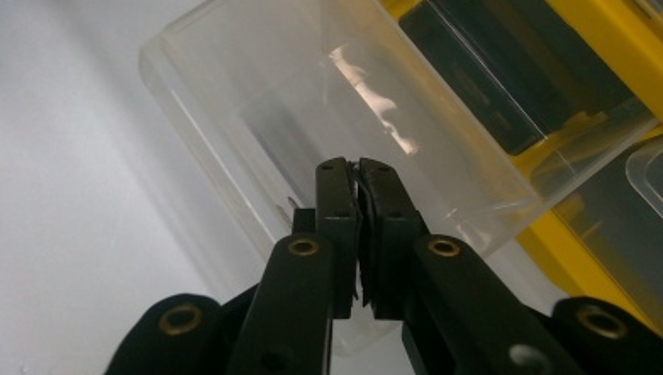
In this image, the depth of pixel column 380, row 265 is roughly 8 cm.
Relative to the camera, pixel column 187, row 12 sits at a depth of 23 cm.
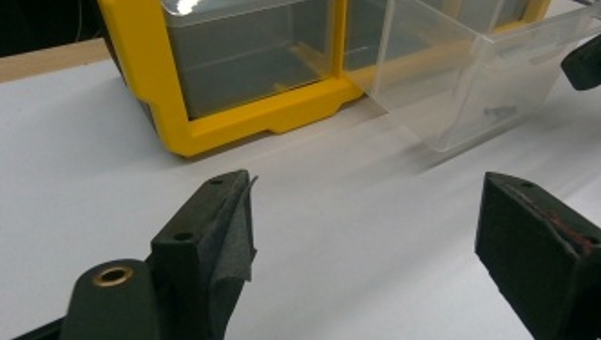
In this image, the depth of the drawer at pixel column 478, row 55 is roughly 19 cm.
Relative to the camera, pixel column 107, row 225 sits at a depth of 23 cm.
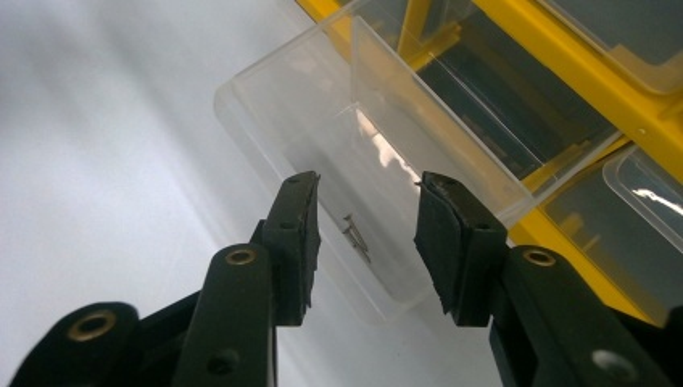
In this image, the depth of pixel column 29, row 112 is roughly 26 cm.
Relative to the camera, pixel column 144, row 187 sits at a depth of 24 cm.
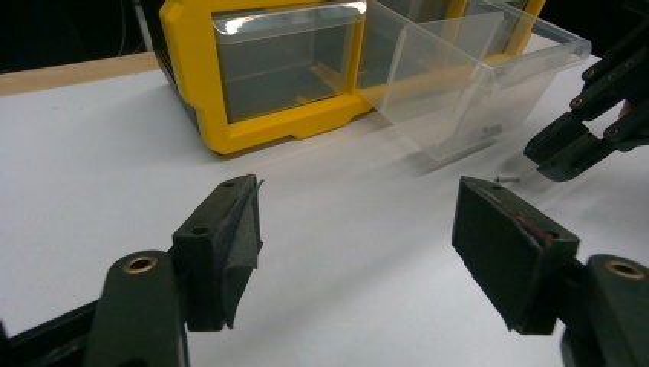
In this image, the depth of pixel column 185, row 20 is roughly 18 cm.
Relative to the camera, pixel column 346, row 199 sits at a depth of 25 cm.
